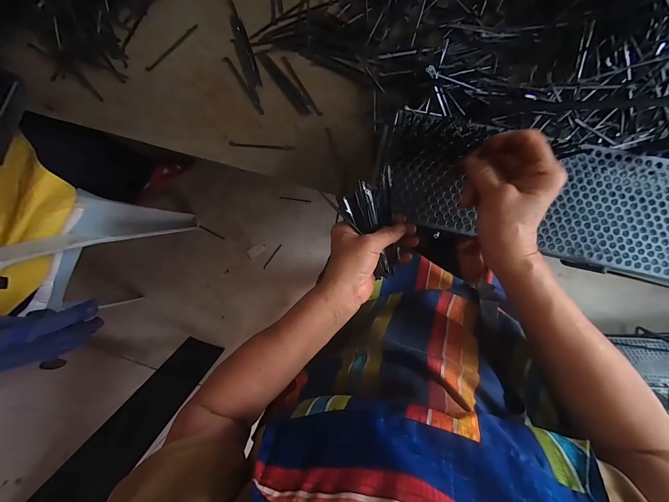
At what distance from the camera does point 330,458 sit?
20.3 cm

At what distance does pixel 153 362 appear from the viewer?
1060 millimetres

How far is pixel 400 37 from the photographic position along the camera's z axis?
1.485ft

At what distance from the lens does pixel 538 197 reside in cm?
25.7

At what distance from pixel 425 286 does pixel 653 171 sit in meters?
0.308

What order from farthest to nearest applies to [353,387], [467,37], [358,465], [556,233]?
[467,37] → [556,233] → [353,387] → [358,465]

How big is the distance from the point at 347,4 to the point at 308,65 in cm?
10.6

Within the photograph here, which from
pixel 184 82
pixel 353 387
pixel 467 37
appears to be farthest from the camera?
pixel 184 82

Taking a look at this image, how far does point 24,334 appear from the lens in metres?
0.565

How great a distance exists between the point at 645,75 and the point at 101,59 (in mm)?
827

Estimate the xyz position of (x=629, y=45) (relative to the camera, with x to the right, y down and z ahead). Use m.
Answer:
(0.392, -0.273, 0.385)

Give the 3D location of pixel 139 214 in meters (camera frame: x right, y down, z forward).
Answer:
(-0.547, -0.101, 0.811)

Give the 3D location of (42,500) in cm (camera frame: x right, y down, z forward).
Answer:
(-58.7, 50.2, 58.3)

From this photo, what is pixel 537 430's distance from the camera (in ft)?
0.778

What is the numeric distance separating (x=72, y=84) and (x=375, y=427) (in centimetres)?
69.1

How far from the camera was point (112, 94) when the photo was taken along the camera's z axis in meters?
0.488

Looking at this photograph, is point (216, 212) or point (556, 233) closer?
point (556, 233)

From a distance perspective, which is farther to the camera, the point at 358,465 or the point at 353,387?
the point at 353,387

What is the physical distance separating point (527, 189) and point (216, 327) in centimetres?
106.8

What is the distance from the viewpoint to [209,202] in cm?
99.8

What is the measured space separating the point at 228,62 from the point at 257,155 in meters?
0.160

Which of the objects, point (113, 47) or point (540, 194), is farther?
point (113, 47)

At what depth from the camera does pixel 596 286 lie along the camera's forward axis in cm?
91.8
